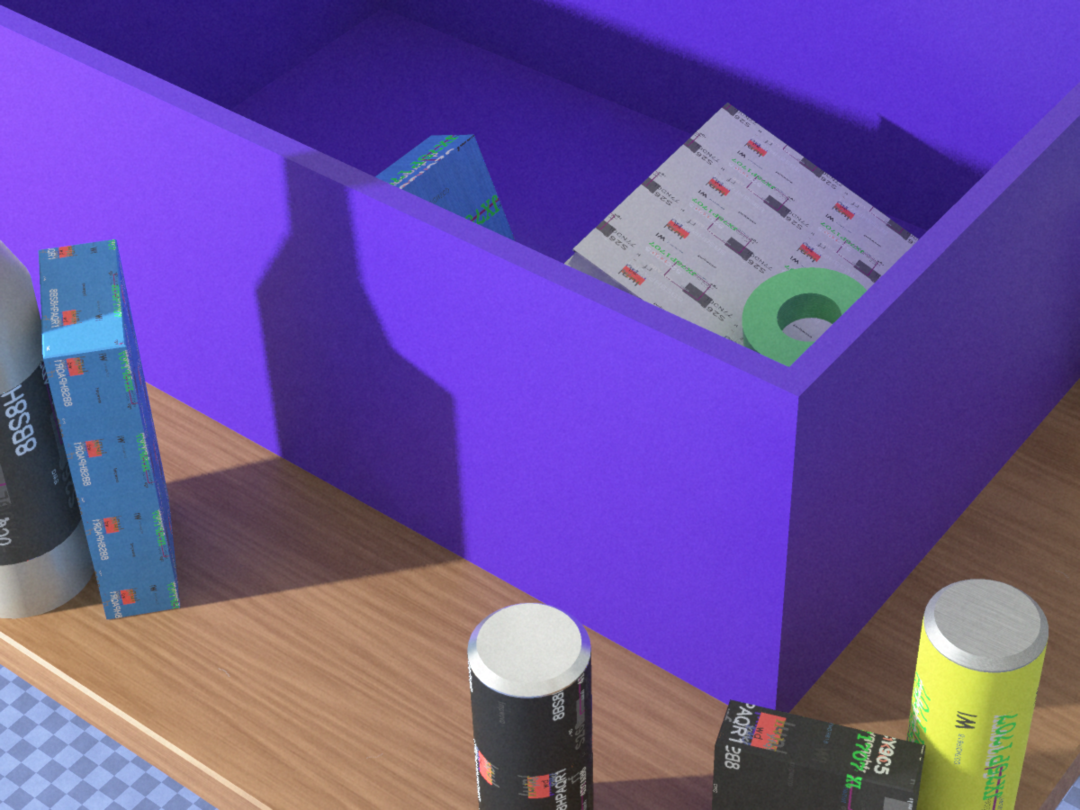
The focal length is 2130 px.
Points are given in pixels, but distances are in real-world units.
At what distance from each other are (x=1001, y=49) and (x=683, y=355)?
395mm

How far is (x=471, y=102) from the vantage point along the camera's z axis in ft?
4.74

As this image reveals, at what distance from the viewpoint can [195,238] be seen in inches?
44.23

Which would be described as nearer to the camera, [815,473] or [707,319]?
[815,473]

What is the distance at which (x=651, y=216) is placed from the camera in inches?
44.33

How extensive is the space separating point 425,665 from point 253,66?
0.53 metres

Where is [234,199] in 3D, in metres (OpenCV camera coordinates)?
(-0.155, -0.104, 1.080)

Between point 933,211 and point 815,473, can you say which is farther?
point 933,211

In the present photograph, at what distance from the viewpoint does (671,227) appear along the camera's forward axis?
1.13 m

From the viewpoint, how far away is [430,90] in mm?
1457

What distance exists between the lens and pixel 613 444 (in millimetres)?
995

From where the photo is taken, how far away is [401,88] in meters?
1.46

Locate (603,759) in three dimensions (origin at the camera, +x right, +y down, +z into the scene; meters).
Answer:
(0.031, 0.171, 1.033)

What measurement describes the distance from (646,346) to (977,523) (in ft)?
0.96

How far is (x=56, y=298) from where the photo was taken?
40.06 inches

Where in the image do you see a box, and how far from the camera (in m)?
(107,427), 1.021 m

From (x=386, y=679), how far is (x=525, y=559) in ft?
0.31

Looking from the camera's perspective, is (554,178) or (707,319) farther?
(554,178)
